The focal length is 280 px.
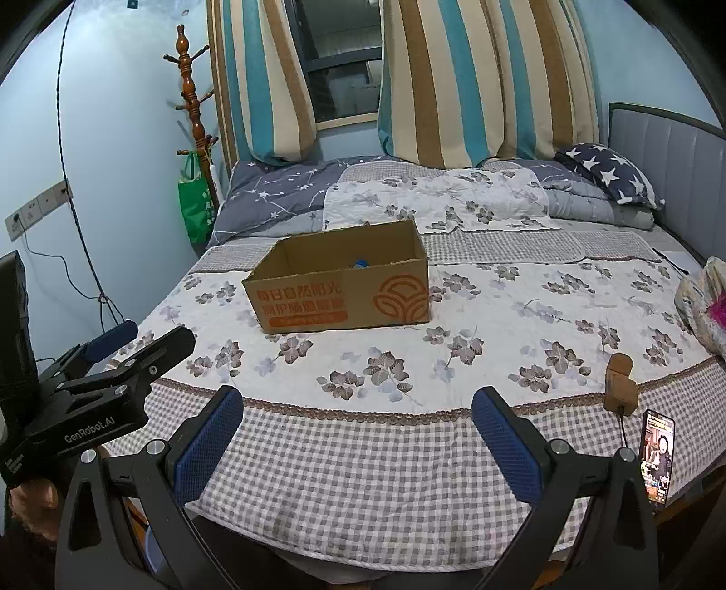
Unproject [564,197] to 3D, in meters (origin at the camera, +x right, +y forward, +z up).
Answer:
(0.764, 0.740, 0.397)

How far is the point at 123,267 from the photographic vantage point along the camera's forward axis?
2.901ft

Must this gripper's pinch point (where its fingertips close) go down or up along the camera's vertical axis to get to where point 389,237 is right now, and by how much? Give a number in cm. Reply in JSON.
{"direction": "up", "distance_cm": 19.6}

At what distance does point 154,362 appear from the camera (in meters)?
0.12

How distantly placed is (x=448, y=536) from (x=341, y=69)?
5.722 ft

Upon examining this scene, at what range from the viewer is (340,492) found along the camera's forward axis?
0.27m

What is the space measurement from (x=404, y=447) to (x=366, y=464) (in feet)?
0.17

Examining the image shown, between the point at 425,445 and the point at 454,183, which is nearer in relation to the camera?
the point at 425,445

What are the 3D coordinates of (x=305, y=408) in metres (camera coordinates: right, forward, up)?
(-0.071, 0.383, -0.149)

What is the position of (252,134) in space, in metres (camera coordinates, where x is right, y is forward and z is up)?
(-0.483, 1.076, 0.820)

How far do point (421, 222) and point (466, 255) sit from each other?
0.25 meters

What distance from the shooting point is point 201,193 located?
118.1 centimetres

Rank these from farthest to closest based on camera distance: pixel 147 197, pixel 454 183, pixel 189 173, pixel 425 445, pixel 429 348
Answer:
pixel 189 173, pixel 147 197, pixel 454 183, pixel 429 348, pixel 425 445

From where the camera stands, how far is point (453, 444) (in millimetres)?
293

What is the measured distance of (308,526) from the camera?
0.23 meters

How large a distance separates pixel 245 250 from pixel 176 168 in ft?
2.61

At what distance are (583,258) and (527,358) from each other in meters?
0.44

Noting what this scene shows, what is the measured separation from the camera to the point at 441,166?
3.535 feet

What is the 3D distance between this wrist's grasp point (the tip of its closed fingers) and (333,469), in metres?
0.23

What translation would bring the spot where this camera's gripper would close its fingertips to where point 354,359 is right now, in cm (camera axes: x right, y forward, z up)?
(-0.1, 32.5, -5.0)

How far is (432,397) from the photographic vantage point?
0.36m

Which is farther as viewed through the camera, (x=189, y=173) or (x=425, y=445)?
(x=189, y=173)

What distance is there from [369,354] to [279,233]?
0.71 metres

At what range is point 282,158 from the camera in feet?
3.83

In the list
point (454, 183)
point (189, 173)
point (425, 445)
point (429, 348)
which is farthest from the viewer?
point (189, 173)

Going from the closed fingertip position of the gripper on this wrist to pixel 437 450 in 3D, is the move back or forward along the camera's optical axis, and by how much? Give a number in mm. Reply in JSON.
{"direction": "forward", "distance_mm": 164}
